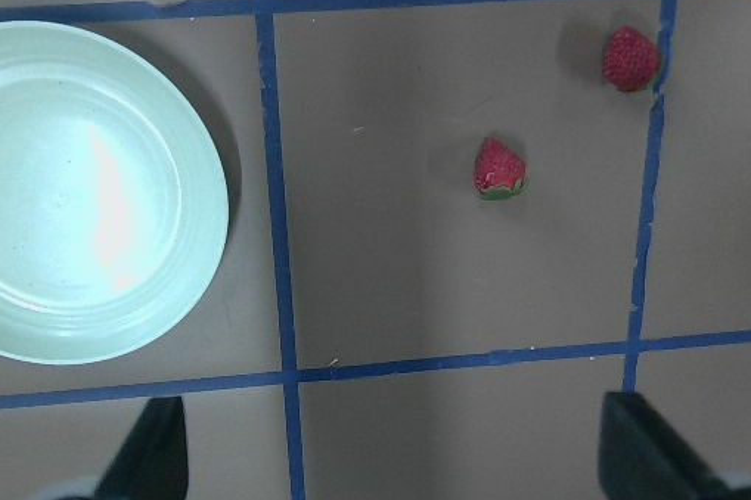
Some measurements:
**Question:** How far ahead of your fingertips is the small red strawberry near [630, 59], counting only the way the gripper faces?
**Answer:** Close to 26.0 centimeters.

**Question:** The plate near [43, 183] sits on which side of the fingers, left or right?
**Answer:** I'd say left.

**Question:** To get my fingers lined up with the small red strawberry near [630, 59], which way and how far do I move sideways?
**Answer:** Maybe 14.7 centimeters to the right.

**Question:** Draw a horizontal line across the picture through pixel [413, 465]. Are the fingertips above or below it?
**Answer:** The fingertips appear above pixel [413, 465] in the picture.

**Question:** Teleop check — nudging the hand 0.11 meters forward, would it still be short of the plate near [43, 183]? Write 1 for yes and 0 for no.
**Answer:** 1

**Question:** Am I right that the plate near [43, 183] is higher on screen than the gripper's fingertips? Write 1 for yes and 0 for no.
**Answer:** 1.

